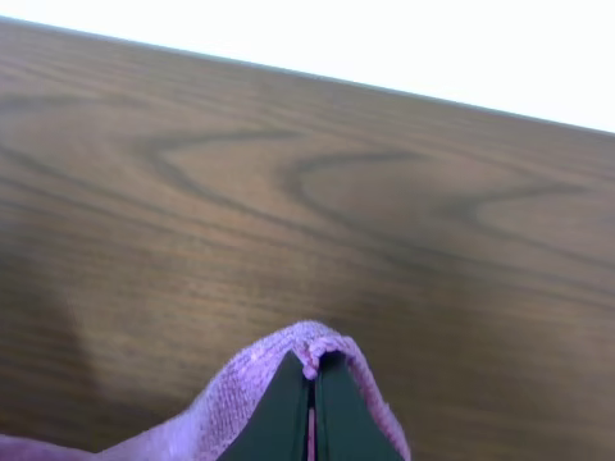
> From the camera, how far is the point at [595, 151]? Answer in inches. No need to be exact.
12 in
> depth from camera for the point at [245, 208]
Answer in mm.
243 mm
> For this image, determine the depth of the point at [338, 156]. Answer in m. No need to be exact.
0.27 m
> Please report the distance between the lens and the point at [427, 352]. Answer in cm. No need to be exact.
21 cm
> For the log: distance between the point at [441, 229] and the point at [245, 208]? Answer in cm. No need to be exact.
12 cm
